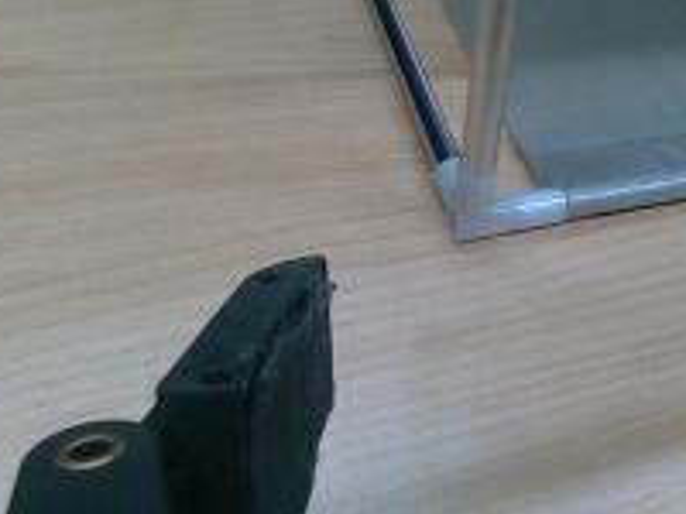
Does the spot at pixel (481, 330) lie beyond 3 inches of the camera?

Yes

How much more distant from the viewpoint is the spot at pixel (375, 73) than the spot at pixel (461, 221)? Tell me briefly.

Something like 2.3 inches.

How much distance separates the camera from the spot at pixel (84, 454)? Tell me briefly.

2.8 inches or so.

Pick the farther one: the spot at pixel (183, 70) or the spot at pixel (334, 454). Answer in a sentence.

The spot at pixel (183, 70), it's more distant.

